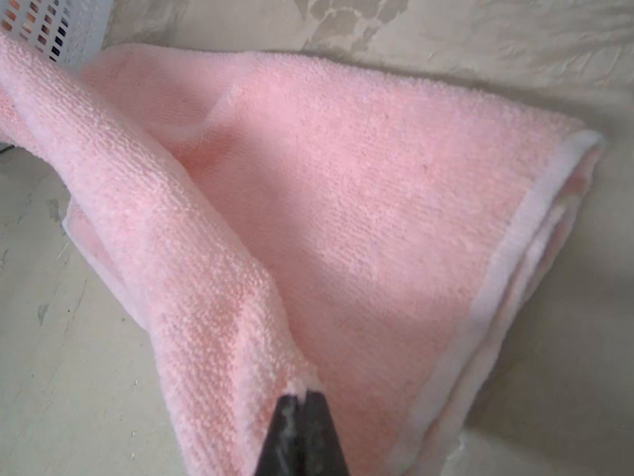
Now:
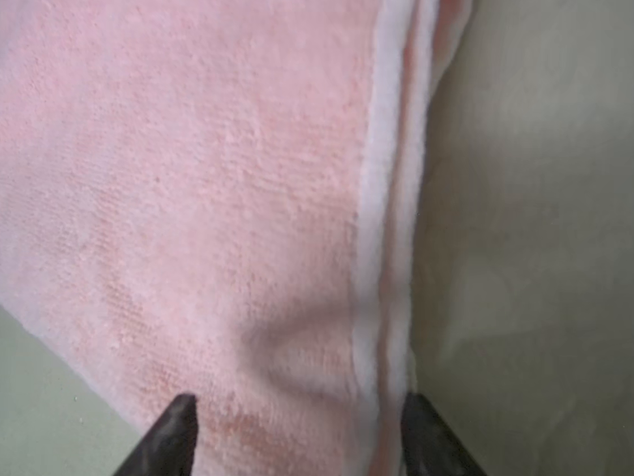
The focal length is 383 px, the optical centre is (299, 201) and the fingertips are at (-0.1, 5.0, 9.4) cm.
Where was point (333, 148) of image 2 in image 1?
[434, 316]
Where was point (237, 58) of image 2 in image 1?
[372, 216]
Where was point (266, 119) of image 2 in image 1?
[383, 271]
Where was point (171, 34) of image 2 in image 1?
[317, 168]
